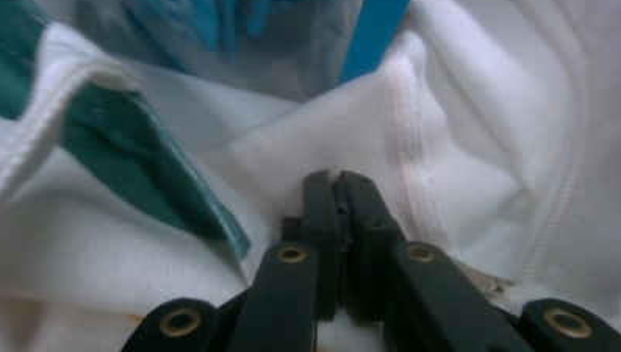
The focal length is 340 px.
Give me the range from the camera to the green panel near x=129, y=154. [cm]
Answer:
About 11.8 cm
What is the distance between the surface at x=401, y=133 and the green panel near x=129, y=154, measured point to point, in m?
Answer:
About 0.103 m
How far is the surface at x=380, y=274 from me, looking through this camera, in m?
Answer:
About 0.080 m
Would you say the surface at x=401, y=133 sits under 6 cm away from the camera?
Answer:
No
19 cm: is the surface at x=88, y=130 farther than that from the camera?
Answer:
No
